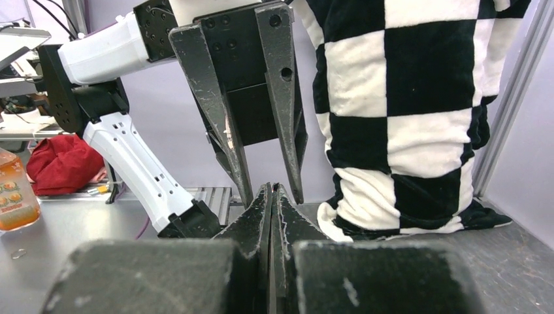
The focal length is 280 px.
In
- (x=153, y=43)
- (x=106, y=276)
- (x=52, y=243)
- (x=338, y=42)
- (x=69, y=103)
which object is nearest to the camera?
(x=106, y=276)

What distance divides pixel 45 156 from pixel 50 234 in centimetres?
30.8

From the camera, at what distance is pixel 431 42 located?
44.9 cm

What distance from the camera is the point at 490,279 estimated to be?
1.719 feet

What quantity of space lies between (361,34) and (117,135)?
0.422 metres

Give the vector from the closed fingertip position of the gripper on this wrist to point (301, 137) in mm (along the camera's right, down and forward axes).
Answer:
(22, -33, 75)

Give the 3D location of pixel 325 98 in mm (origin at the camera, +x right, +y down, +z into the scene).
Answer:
(107, -129, 611)

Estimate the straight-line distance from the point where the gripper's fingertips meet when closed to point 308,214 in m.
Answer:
0.563

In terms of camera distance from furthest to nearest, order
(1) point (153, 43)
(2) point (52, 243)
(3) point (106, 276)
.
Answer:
1. (2) point (52, 243)
2. (1) point (153, 43)
3. (3) point (106, 276)

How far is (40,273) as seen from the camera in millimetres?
506

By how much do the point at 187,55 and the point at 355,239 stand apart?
531mm

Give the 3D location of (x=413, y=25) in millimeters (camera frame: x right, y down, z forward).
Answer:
(217, -208, 441)

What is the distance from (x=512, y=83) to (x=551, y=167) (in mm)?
219

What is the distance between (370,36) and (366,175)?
10.69 inches

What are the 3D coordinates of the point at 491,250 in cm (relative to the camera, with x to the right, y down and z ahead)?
(45.7, 19.6, 59.2)

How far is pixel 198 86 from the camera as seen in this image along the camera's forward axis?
0.581 feet

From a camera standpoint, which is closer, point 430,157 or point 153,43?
point 153,43

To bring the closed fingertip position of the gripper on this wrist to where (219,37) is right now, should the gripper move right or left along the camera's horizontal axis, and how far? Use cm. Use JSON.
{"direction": "left", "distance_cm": 3.5}

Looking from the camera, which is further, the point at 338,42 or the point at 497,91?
the point at 497,91

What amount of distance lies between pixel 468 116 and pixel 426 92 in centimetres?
10.5

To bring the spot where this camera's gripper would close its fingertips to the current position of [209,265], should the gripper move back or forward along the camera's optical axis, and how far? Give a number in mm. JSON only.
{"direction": "back", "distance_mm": 117}

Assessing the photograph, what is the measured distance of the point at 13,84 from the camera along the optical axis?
21.07 inches

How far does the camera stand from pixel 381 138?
1.763 feet

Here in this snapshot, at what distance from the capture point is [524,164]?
692 millimetres

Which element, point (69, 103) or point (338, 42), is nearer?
point (69, 103)

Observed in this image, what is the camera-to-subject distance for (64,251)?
554mm

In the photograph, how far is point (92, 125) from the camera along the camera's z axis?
1.359 feet
